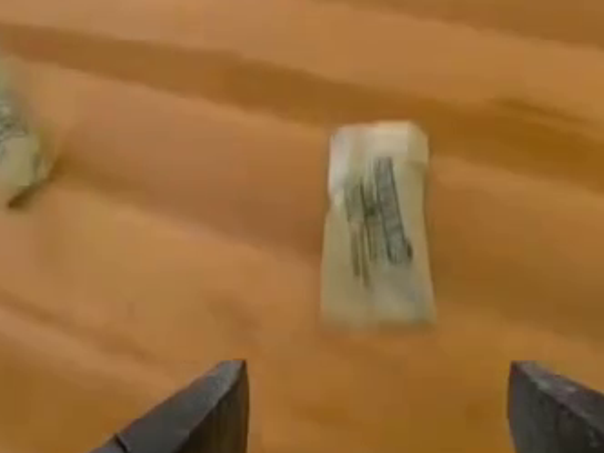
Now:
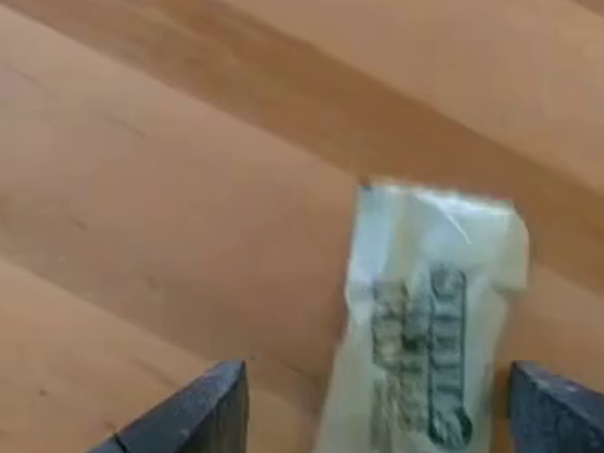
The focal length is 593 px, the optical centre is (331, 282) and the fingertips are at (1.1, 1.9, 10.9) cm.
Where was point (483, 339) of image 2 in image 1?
[409, 194]
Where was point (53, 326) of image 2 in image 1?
[174, 243]
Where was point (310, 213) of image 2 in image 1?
[304, 152]
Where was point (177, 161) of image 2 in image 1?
[234, 142]
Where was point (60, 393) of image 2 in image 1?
[178, 281]
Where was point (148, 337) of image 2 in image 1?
[225, 239]
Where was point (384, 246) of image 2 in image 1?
[347, 160]
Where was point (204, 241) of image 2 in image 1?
[251, 179]
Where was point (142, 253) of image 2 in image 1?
[221, 193]
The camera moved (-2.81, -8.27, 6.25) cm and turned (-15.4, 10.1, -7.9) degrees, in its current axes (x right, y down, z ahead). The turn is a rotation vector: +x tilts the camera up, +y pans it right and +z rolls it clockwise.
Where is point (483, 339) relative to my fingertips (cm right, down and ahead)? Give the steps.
Same point in image 1: (409, 194)
Lens distortion: small
Without the rotation = (409, 194) rotated by (15.4, -10.1, 7.9) degrees = (329, 27)
Parallax in y = 27 - 339 = -312 px
Pixels from centre = 27 - 282 = -255 px
Depth = (focal length * move down - pixels from centre * move ahead) / parallax = (593 * (-8.27) - (-255) * 6.25) / (-312) = (-4904.11 - (-1593.75)) / (-312) = -3310.36 / (-312) = 10.6 cm
Right of the camera = (x - centre x) * depth / focal length = (483 - 331) * 10.6 / 593 = 2.7 cm
Down from the camera = (y - centre y) * depth / focal length = (339 - 282) * 10.6 / 593 = 1.0 cm
From the fingertips = (right, down, depth) - fingertips = (2.7, 1.0, 10.6) - (1.1, 1.9, 10.9) = (1.6, -0.9, -0.3) cm
Is that point where the fingertips would close? yes
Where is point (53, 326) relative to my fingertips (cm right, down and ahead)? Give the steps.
Same point in image 1: (174, 243)
Lens distortion: small
Without the rotation = (174, 243) rotated by (15.4, -10.1, 7.9) degrees = (61, 35)
Parallax in y = 35 - 326 = -291 px
Pixels from centre = 35 - 282 = -247 px
Depth = (focal length * move down - pixels from centre * move ahead) / parallax = (593 * (-8.27) - (-247) * 6.25) / (-291) = (-4904.11 - (-1543.75)) / (-291) = -3360.36 / (-291) = 11.5 cm
Right of the camera = (x - centre x) * depth / focal length = (53 - 331) * 11.5 / 593 = -5.4 cm
Down from the camera = (y - centre y) * depth / focal length = (326 - 282) * 11.5 / 593 = 0.9 cm
From the fingertips = (right, down, depth) - fingertips = (-5.4, 0.9, 11.5) - (1.1, 1.9, 10.9) = (-6.5, -1.0, 0.6) cm
Is that point where the fingertips would close? no
